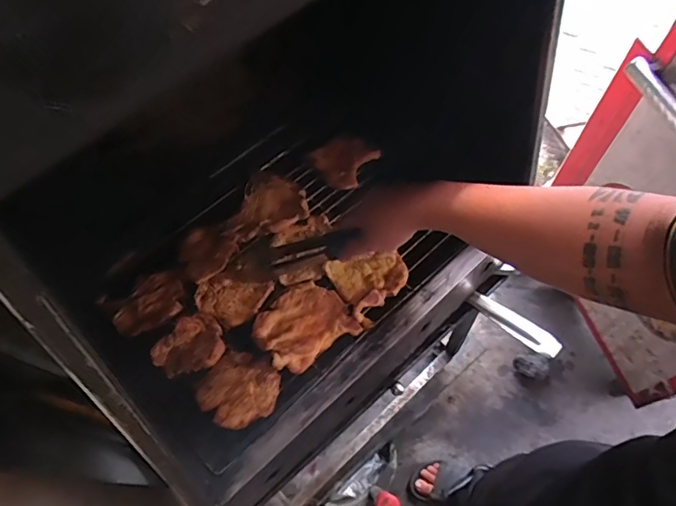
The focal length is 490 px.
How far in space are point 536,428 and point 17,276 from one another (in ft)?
5.065

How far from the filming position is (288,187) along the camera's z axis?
798 mm

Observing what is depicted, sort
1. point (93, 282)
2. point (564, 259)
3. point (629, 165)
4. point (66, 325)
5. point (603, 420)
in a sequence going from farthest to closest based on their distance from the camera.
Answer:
point (603, 420) → point (629, 165) → point (93, 282) → point (564, 259) → point (66, 325)

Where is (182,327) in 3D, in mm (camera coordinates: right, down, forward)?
(-215, 103, 678)

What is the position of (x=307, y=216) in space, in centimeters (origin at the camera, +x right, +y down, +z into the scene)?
(-4.8, -5.6, 76.5)

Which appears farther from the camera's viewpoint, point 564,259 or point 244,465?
point 244,465

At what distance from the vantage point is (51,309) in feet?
0.784

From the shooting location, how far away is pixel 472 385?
4.970ft

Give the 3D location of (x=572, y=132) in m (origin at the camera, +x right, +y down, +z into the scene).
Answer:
(0.919, -0.474, 1.925)

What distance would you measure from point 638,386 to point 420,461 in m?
0.613

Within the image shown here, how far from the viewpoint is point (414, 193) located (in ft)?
1.814

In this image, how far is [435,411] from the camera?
1474mm

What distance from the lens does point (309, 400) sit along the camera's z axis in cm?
62.8

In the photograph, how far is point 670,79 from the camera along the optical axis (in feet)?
2.776

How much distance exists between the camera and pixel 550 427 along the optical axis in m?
1.472

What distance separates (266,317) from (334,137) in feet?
1.106

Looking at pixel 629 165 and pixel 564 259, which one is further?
pixel 629 165

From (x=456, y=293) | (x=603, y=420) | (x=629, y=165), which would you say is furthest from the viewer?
(x=603, y=420)

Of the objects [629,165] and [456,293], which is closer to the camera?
[456,293]

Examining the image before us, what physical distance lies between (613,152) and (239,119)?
2.623 feet

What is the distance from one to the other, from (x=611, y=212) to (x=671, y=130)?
60.1 cm

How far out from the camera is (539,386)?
5.027ft

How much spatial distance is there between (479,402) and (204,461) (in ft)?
3.531
